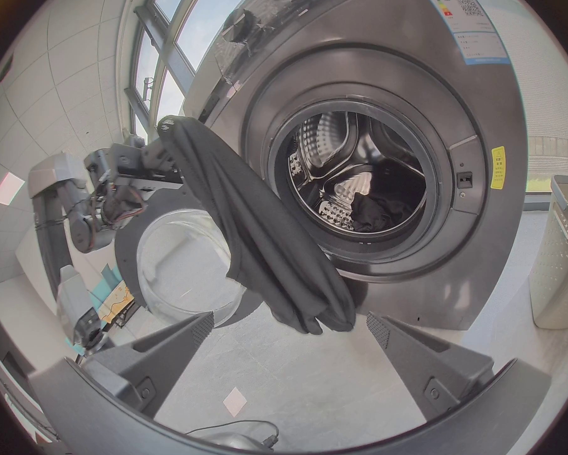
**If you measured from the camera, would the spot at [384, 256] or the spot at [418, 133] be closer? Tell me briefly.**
That's the spot at [418, 133].

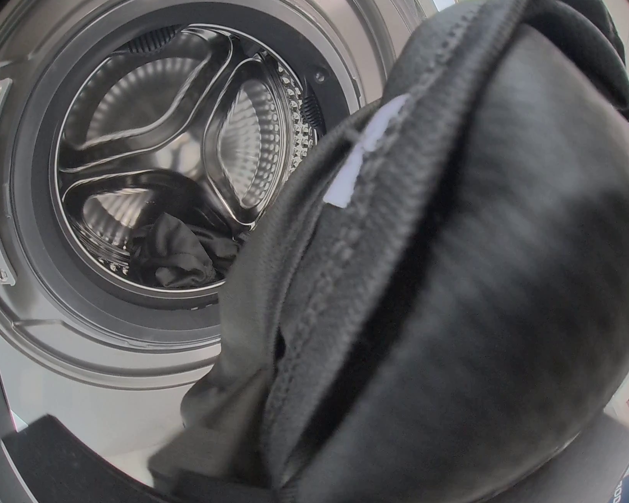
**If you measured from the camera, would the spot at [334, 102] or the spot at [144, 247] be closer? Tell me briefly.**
That's the spot at [334, 102].

